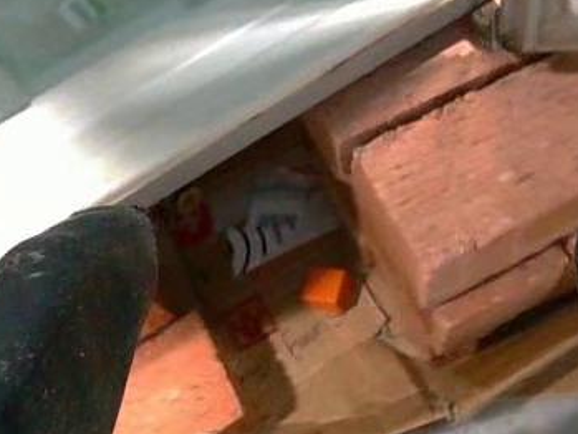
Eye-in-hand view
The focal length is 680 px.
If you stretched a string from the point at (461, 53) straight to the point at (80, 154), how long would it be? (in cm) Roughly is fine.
Somewhere around 24cm.
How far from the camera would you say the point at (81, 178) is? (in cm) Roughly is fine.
I'd estimate 37cm.
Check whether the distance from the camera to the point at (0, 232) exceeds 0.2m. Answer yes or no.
Yes
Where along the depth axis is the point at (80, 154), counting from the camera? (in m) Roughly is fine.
Estimated at 0.38m.
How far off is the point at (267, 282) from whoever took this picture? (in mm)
Approximately 591mm.
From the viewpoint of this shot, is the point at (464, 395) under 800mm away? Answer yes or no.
Yes
